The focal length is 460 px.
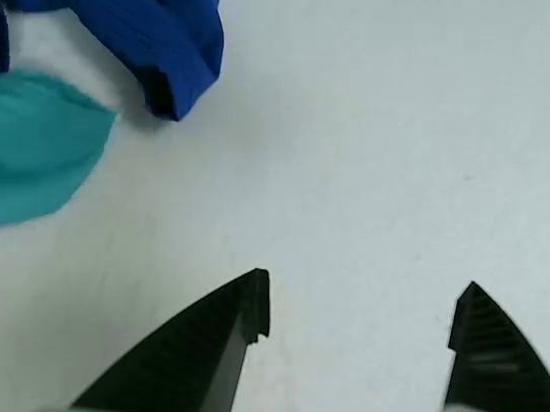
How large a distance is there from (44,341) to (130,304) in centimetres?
4.8

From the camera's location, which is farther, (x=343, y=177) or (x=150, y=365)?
(x=343, y=177)

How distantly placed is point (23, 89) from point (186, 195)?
0.345ft

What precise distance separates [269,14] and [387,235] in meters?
0.148

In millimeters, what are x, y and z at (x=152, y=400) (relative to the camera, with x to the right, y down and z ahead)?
(-22, 35, 83)

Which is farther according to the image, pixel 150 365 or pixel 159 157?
pixel 159 157

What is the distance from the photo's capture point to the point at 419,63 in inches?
10.87

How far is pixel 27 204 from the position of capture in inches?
9.89

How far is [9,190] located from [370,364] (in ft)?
0.704

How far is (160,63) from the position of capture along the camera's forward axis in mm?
244

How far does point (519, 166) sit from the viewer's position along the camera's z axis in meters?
0.268

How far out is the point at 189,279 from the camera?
0.257 metres

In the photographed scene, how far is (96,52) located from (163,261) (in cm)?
12.9

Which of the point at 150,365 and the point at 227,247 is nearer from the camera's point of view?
the point at 150,365

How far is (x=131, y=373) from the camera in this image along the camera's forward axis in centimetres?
9.0

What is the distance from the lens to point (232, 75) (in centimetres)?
27.4

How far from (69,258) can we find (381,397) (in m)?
0.186

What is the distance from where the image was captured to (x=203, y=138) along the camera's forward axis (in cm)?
26.9

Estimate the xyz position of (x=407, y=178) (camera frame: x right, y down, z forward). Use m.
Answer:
(0.076, -0.016, 0.267)

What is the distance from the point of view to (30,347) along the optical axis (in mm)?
249

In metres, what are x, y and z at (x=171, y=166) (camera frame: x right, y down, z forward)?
(-0.059, -0.022, 0.266)
